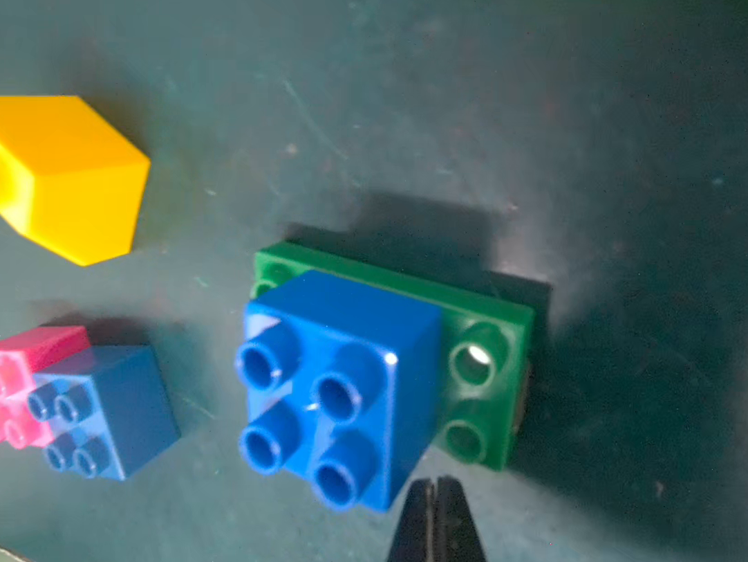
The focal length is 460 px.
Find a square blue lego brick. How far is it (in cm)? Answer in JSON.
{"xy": [97, 399], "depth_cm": 13.4}
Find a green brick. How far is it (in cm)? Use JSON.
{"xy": [480, 413], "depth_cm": 9.3}
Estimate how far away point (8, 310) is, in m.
0.181
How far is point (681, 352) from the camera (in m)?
0.086
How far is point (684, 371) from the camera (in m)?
0.087
